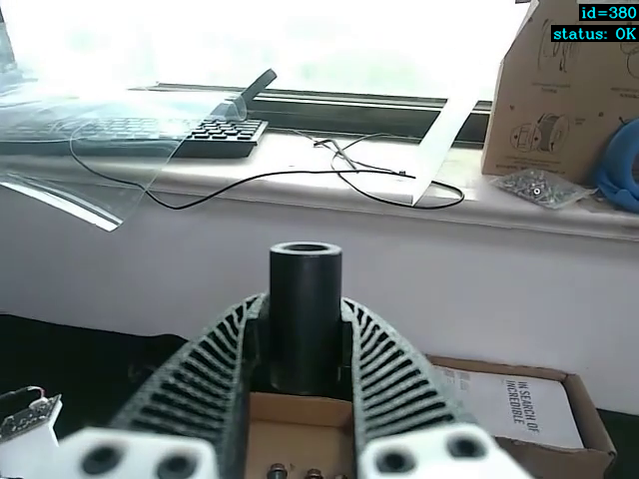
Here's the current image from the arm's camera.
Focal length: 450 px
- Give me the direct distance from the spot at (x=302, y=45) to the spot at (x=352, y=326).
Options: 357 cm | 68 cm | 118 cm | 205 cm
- 68 cm
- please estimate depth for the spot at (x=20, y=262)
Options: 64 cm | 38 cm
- 64 cm
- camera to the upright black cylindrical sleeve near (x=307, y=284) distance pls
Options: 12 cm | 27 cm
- 12 cm
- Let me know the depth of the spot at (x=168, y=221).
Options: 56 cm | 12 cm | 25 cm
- 56 cm
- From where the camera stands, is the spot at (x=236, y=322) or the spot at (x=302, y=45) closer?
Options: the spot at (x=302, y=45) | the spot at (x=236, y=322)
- the spot at (x=236, y=322)
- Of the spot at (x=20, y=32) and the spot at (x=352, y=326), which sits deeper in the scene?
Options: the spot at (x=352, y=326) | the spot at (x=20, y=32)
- the spot at (x=20, y=32)
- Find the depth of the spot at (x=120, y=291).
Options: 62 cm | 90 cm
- 62 cm
